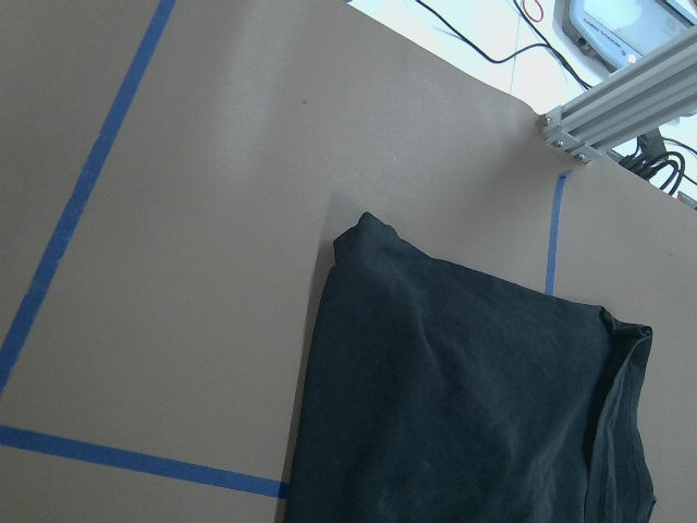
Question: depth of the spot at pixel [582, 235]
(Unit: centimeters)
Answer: It's roughly 52.7 cm from the lens.

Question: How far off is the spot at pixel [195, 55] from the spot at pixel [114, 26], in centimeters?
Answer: Around 5.6 cm.

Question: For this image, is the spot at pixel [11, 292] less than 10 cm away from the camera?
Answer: No

